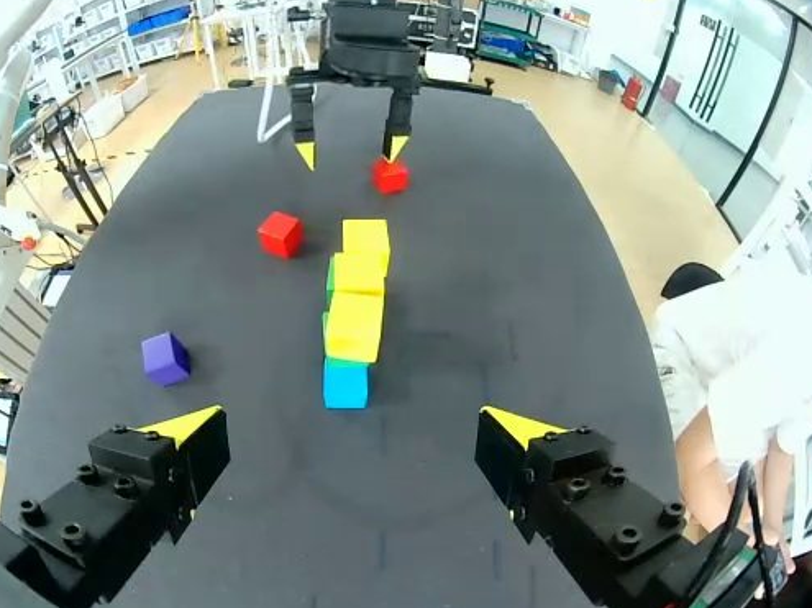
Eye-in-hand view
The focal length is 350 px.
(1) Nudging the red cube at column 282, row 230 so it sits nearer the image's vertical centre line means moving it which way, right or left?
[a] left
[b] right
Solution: b
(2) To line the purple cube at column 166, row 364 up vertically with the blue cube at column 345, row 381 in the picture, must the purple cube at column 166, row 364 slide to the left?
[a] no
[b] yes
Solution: a
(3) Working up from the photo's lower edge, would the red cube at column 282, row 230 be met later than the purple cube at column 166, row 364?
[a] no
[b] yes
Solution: b
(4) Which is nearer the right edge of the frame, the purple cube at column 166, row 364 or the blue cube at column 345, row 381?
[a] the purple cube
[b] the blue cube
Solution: b
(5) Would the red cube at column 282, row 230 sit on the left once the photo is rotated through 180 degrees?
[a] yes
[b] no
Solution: b
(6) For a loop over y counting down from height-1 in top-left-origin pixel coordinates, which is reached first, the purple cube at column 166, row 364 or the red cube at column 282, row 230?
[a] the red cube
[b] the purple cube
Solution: b
